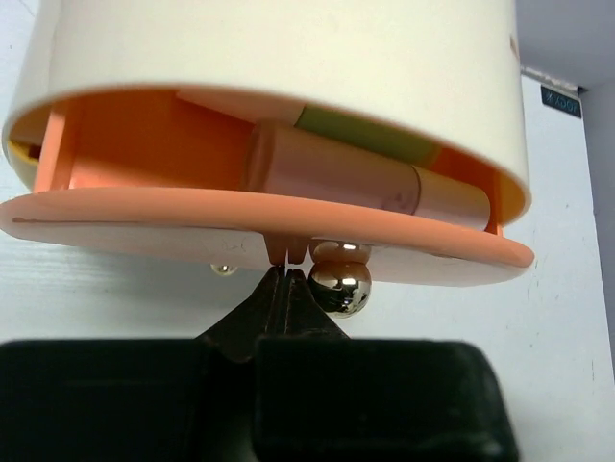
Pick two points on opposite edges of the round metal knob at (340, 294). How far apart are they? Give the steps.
True span: about 1.9 cm
Edge pixels: (340, 263), (340, 317)
Span in the image = 317 - 263 = 54 px
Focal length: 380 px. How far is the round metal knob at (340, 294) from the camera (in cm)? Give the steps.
Distance = focal length * true span / span in the image = 380 * 1.9 / 54 = 13.4 cm
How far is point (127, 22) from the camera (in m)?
0.10
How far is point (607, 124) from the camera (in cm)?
64.4
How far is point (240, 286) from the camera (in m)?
0.33
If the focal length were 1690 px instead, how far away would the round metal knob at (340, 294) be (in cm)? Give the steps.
Distance = focal length * true span / span in the image = 1690 * 1.9 / 54 = 59.5 cm
